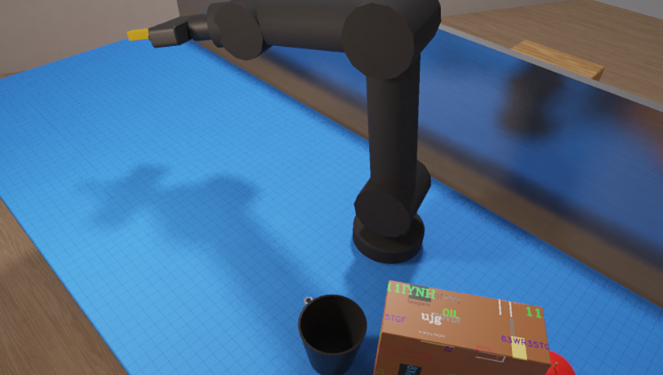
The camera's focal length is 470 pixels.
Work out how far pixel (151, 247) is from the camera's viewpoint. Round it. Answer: I'd say 79 centimeters.
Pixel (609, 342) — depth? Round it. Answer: Estimated at 68 centimeters.
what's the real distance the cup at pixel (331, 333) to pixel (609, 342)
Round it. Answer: Approximately 40 centimeters.
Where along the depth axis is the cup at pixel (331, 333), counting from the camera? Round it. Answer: It's 67 centimeters away.
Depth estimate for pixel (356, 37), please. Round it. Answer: The camera is 56 centimeters from pixel (356, 37).
